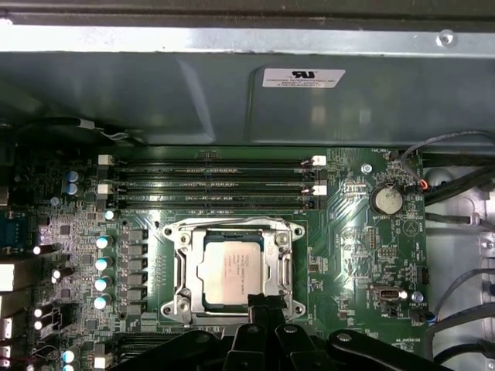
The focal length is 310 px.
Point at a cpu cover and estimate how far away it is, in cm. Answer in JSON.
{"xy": [232, 227], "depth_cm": 22.0}
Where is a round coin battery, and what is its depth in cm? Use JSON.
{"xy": [385, 199], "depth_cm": 22.1}
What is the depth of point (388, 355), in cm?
9.6
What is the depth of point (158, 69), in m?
0.11
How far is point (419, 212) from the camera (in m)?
0.23
